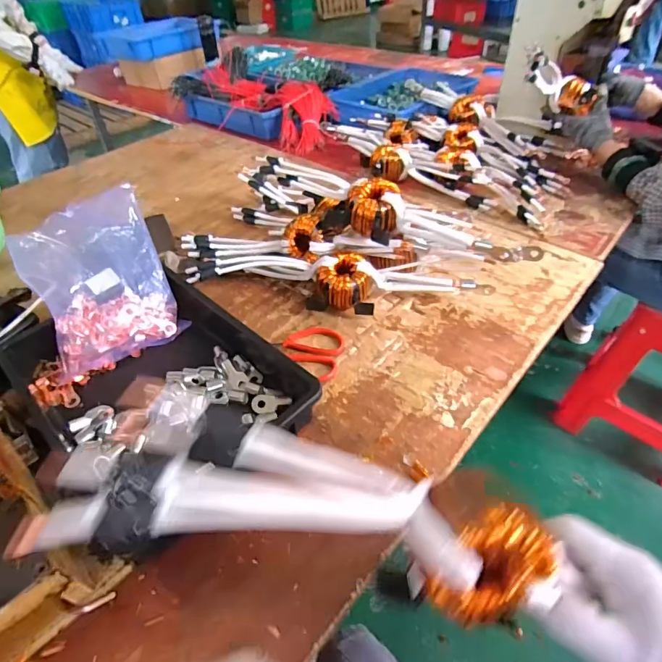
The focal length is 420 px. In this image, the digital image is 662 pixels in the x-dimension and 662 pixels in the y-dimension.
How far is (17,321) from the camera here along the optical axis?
1.891 ft

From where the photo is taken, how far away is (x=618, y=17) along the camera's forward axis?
94.9 cm

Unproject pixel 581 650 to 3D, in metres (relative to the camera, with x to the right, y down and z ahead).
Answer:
(0.157, 0.200, 0.260)

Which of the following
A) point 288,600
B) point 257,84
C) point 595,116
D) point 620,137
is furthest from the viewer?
point 257,84

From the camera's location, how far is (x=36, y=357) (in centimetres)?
58.2

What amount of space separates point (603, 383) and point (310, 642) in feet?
3.778

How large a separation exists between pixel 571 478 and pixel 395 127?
1.075 meters

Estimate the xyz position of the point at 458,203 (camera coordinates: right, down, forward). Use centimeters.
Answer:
(25.9, -25.9, 84.6)

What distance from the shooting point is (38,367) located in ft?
1.888

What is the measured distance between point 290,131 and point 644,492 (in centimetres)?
137.9

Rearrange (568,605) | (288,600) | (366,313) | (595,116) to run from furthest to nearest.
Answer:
(595,116) → (366,313) → (288,600) → (568,605)

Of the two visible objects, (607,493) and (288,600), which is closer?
(288,600)

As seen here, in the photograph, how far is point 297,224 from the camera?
659 millimetres

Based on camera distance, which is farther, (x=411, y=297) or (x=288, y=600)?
(x=411, y=297)

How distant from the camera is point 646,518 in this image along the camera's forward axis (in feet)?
3.567

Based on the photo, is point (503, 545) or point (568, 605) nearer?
point (503, 545)

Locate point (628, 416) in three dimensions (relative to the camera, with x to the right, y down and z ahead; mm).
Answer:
(834, 241, 1165)

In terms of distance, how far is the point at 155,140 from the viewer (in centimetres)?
124.3

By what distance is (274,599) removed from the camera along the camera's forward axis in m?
0.378

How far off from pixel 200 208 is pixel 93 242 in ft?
1.212

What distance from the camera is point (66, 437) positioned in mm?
493

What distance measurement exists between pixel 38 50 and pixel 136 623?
2.315m

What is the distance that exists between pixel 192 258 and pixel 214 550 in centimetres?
48.9
